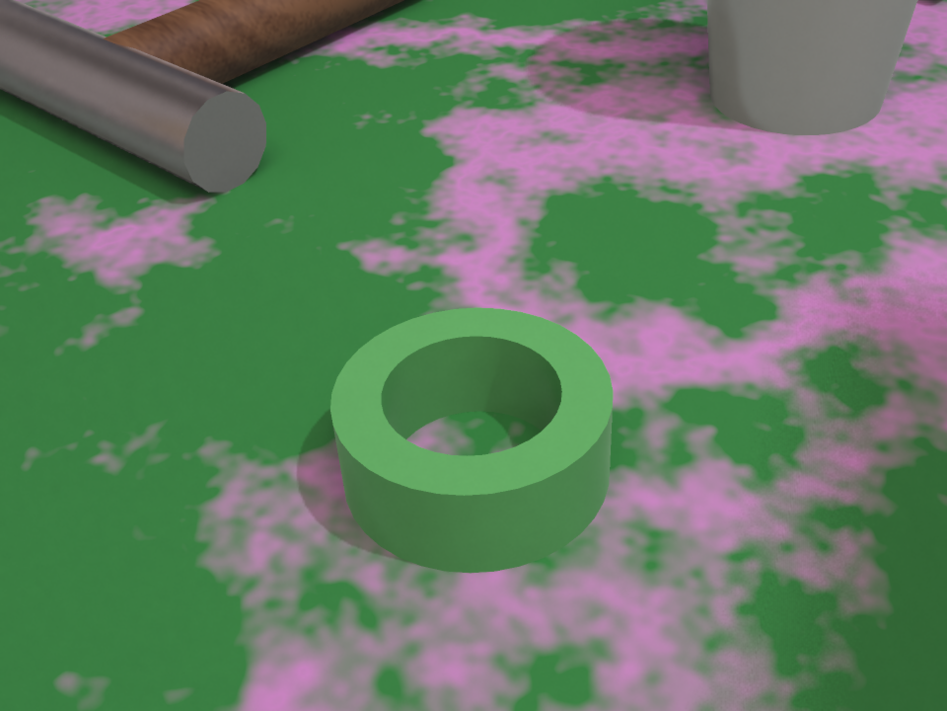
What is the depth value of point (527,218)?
10.7 inches
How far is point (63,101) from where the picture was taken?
11.9 inches
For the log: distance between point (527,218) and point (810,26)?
3.4 inches
